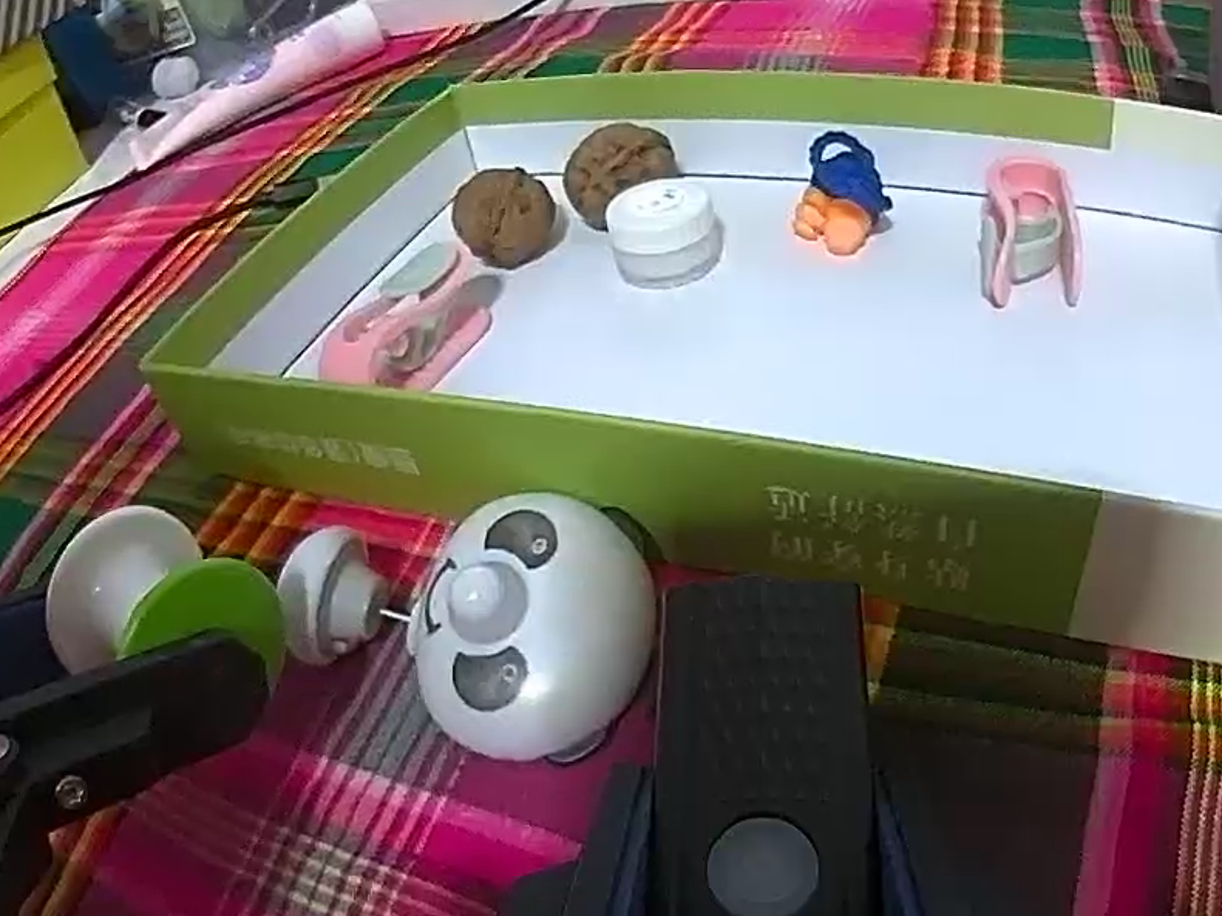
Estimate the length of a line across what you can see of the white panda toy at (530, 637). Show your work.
Physical size ~ 4.4 cm
Endpoints: (491, 757), (576, 501)
Apparent size = sqrt((576 - 491)**2 + (757 - 501)**2) = 270 px
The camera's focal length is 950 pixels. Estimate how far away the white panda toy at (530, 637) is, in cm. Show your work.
Depth = focal length * physical size / apparent size = 950 * 4.4 / 270 = 15.5 cm
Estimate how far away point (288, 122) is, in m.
0.382
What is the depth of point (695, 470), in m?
0.151
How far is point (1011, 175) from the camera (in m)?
0.222
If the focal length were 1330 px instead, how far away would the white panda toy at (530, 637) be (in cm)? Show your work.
Depth = focal length * physical size / apparent size = 1330 * 4.4 / 270 = 21.7 cm
